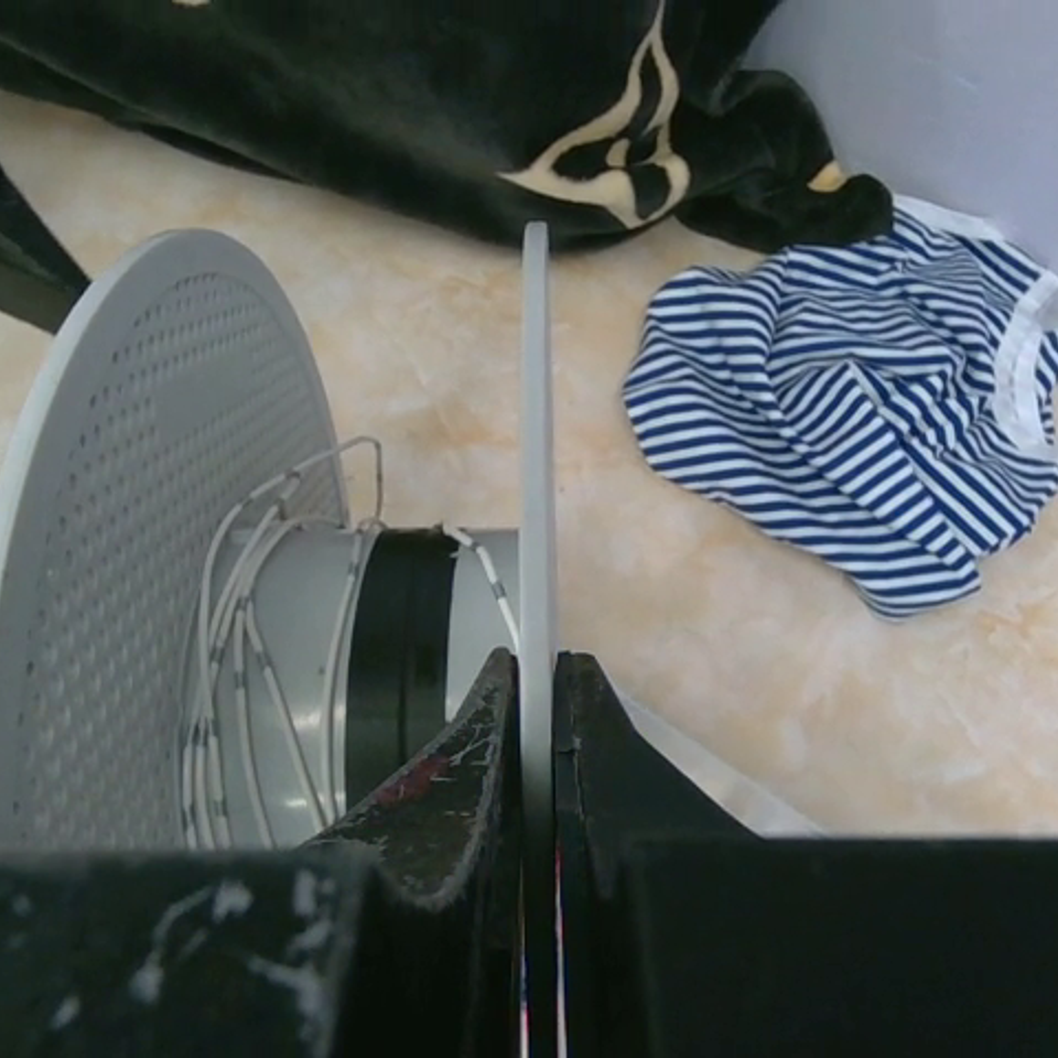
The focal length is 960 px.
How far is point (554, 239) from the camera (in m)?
0.53
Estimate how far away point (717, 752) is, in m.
0.48
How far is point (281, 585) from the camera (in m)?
0.19
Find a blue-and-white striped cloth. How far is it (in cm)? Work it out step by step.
Pixel: (847, 373)
Opposite edges: (698, 269), (1053, 495)
Size in the image = √((1053 − 698)² + (495 − 269)²) = 421 px
Real size ≈ 22.2 cm
Distance from the camera = focal length × real size ÷ size in the image = 960 × 22.2 ÷ 421 = 50.6 cm
